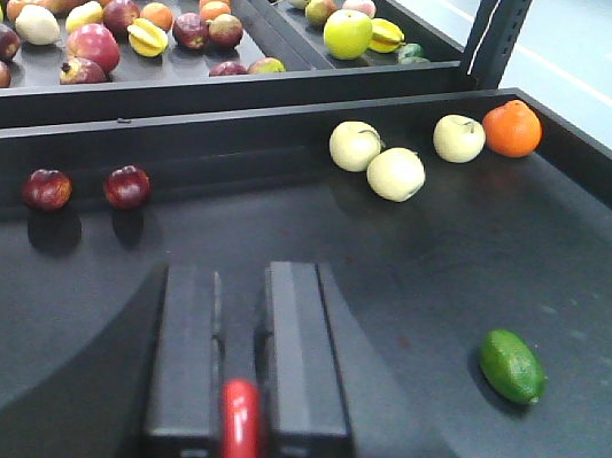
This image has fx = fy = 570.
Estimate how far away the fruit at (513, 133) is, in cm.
97.1
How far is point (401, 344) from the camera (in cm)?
64.4
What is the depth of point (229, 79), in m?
0.994
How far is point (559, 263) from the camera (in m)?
0.786
